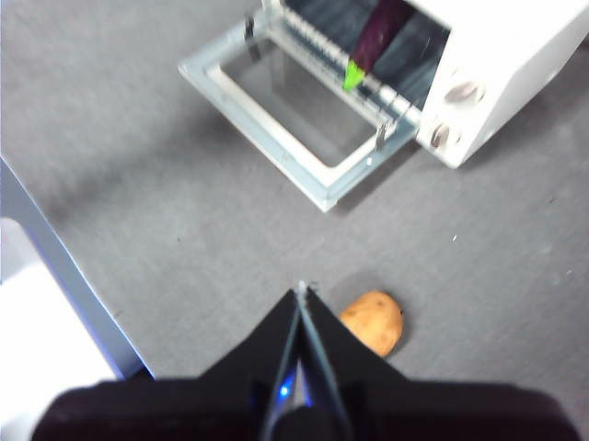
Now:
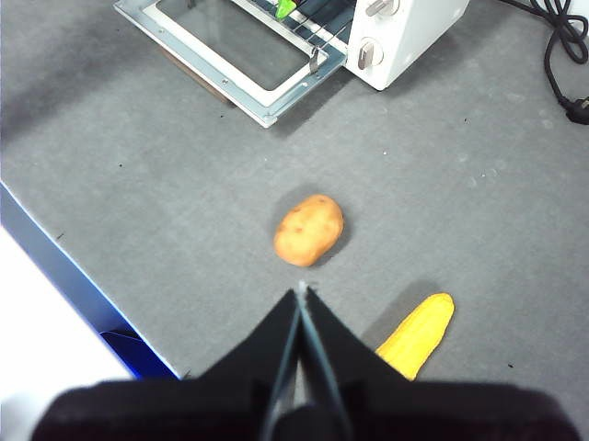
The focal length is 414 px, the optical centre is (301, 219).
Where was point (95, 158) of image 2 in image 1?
[154, 230]
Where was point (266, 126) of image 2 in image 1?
[324, 210]
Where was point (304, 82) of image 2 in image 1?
[369, 158]
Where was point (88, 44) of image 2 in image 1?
[154, 105]
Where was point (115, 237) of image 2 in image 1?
[169, 318]
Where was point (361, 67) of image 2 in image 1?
[434, 145]
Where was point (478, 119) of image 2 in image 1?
[566, 201]
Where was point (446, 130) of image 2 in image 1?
[528, 212]
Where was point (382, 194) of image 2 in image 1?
[448, 287]
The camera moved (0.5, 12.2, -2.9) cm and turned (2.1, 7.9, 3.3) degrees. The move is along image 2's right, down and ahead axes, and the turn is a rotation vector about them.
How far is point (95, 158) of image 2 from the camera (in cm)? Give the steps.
Same point in image 1: (154, 230)
Lens distortion: small
Without the rotation = (154, 230) rotated by (-2.1, -7.9, -3.3) degrees = (87, 257)
Shift in y = 257 - 158 = 99 px
Pixels from centre = 257 - 219 = 38 px
Depth = (focal length · move down - pixels from centre · move ahead) / shift = (414 · 12.2 - 38 · (-2.9)) / 99 = (5050.8 - (-110.2)) / 99 = 5161 / 99 = 52.1 cm
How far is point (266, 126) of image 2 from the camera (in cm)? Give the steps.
Same point in image 1: (324, 210)
Lens distortion: small
Without the rotation = (324, 210) rotated by (-2.1, -7.9, -3.3) degrees = (267, 226)
Shift in y = 226 - 126 = 100 px
Pixels from centre = 226 - 219 = 7 px
Depth = (focal length · move down - pixels from centre · move ahead) / shift = (414 · 12.2 - 7 · (-2.9)) / 100 = (5050.8 - (-20.3)) / 100 = 5071.1 / 100 = 50.7 cm
